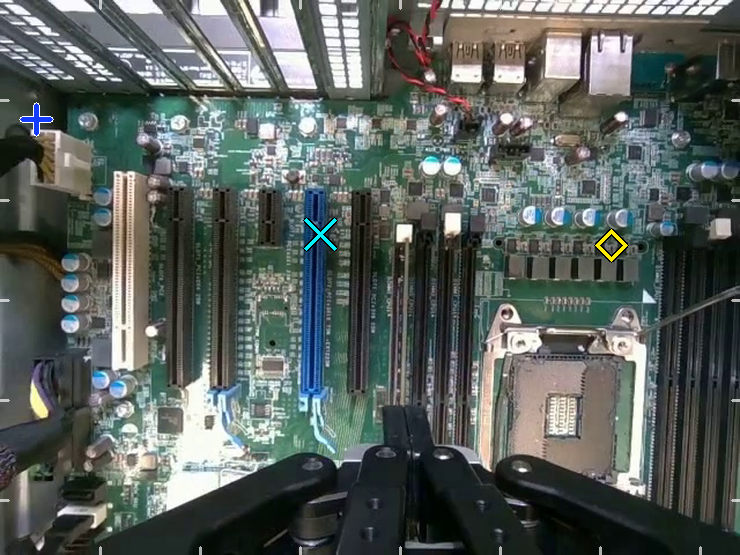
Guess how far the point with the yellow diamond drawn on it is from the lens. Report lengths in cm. about 20.7 cm
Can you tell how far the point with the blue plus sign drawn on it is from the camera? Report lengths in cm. about 19.6 cm
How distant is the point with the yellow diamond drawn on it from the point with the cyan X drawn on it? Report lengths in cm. about 13.2 cm
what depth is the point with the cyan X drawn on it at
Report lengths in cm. about 20.1 cm
